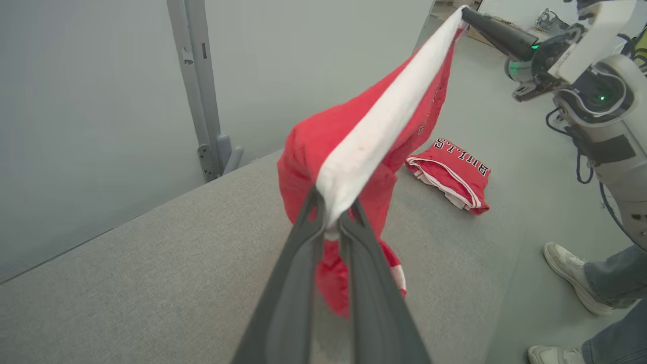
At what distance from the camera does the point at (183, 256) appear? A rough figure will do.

32 cm.

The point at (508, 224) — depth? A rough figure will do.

50 cm.

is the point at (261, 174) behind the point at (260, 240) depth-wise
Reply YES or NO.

YES.

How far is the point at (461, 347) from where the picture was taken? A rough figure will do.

33 cm.

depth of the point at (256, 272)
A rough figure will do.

32 cm.

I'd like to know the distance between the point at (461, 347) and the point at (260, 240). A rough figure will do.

31 cm.

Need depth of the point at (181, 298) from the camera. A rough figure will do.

29 cm.

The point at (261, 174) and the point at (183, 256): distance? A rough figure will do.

18 cm.

